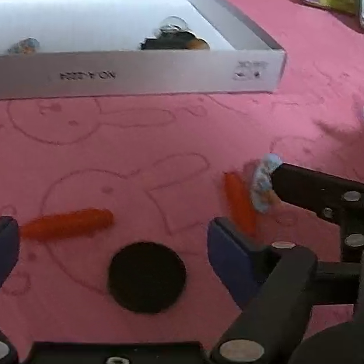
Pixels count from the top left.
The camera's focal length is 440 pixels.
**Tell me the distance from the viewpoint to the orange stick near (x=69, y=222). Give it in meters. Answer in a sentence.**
Relative to the camera, the orange stick near (x=69, y=222) sits at a depth of 0.195 meters.

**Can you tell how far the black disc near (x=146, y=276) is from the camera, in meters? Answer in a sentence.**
The distance between the lens and the black disc near (x=146, y=276) is 0.184 meters.

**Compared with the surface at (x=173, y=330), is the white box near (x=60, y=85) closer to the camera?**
No.

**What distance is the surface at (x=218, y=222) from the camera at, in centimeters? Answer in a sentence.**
The surface at (x=218, y=222) lies at roughly 13.6 centimeters from the camera.

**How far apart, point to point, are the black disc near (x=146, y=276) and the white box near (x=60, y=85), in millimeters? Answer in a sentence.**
Taking depth into account, the black disc near (x=146, y=276) and the white box near (x=60, y=85) are 157 millimeters apart.

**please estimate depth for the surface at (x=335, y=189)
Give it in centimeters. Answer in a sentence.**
Along the camera's viewing axis, the surface at (x=335, y=189) is 17.9 centimeters out.

